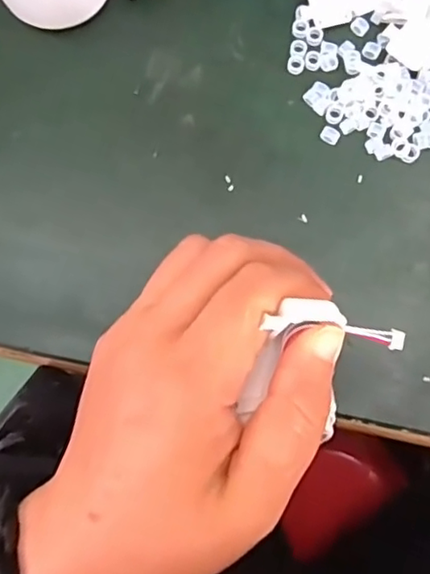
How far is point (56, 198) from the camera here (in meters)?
0.29

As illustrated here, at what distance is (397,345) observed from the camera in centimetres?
20.8

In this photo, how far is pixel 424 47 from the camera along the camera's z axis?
27.3 centimetres

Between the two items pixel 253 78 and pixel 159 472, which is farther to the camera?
pixel 253 78

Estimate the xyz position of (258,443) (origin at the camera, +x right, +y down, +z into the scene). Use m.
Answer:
(0.014, 0.047, 0.195)

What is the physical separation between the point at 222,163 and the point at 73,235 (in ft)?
0.26

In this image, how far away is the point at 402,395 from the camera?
0.27 m

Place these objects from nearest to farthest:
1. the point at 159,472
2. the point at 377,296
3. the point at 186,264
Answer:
the point at 159,472 → the point at 186,264 → the point at 377,296

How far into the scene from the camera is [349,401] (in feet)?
0.90

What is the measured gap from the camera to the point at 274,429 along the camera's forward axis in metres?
0.19

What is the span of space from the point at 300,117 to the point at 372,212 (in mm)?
60

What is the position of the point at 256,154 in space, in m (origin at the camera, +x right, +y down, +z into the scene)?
(0.021, -0.067, 0.286)

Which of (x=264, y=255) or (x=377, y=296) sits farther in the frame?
(x=377, y=296)

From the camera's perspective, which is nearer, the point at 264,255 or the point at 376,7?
the point at 264,255

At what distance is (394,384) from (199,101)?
0.542 feet

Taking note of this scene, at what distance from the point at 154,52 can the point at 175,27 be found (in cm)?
1.9

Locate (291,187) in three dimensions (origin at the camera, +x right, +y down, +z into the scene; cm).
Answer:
(3.8, -4.9, 28.3)

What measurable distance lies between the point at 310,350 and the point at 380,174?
0.12 metres

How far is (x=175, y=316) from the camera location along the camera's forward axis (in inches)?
8.05

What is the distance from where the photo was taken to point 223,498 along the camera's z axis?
19.4 centimetres

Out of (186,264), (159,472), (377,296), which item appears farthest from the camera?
(377,296)

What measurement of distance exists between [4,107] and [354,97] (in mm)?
180

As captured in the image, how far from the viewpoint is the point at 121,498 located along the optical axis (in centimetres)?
20.4
